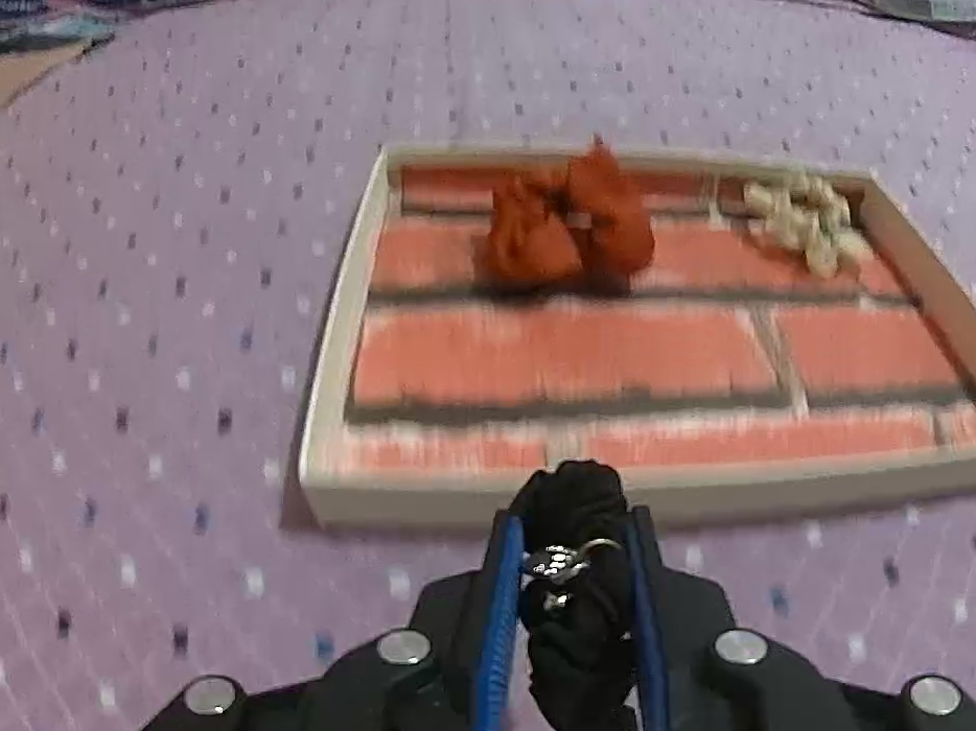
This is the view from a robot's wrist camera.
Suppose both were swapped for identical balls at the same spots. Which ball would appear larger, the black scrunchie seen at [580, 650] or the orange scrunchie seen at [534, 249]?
the black scrunchie
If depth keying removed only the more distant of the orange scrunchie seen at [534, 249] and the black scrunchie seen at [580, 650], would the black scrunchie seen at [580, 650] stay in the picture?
yes
